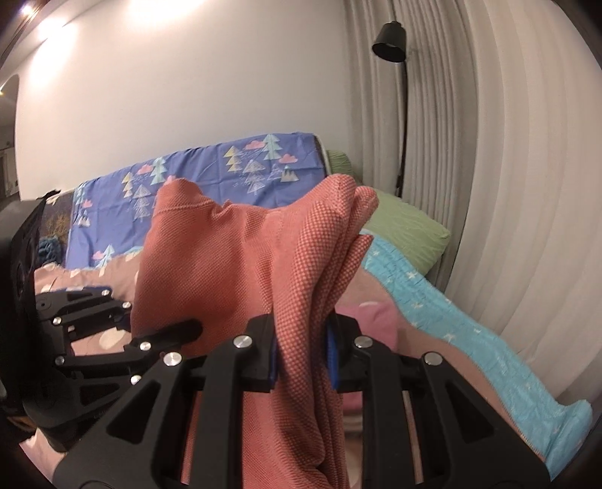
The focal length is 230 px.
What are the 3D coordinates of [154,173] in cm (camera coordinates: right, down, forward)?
(-74.8, -32.6, 97.1)

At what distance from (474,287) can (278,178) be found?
0.97m

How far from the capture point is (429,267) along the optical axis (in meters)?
0.65

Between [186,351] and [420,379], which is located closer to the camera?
[420,379]

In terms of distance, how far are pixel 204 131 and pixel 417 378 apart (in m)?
1.38

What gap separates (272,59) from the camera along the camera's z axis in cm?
107.2

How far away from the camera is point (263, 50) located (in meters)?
1.03

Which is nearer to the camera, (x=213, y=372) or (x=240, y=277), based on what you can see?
(x=213, y=372)

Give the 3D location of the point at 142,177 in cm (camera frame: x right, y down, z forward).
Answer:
(-82.0, -31.1, 95.7)

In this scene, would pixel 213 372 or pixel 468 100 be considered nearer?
pixel 213 372

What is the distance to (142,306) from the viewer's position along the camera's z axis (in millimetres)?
130

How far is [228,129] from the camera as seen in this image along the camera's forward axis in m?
1.17

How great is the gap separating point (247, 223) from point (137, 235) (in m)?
1.07

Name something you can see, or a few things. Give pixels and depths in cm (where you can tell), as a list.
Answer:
- green pillow [406,230]: 71.5 cm
- pink folded garment [373,316]: 37.0 cm
- floor lamp [391,45]

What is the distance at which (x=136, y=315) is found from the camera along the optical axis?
12.4 centimetres

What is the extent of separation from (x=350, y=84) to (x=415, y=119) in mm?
642

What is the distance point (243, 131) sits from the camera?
1193 millimetres

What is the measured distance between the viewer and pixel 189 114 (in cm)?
106.6
